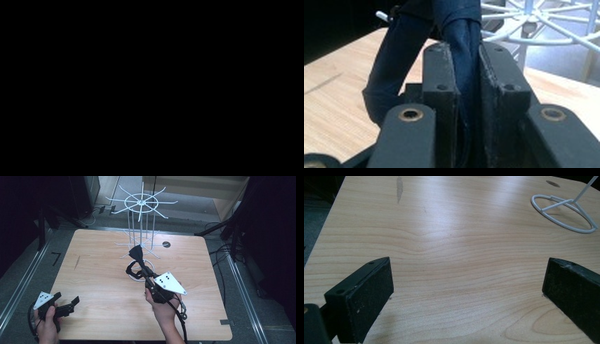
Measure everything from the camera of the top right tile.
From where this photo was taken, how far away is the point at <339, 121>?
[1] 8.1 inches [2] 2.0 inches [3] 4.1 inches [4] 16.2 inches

[4] 16.2 inches

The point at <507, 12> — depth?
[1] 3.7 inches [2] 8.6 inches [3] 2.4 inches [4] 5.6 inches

[2] 8.6 inches

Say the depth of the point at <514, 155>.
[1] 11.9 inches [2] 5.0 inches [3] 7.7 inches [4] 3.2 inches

[4] 3.2 inches

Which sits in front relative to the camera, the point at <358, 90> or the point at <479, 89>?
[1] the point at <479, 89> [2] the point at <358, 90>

[1] the point at <479, 89>

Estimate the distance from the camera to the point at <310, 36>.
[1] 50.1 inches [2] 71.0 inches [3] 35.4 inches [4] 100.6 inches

[1] 50.1 inches

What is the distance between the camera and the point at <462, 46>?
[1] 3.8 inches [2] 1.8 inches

[1] 3.8 inches

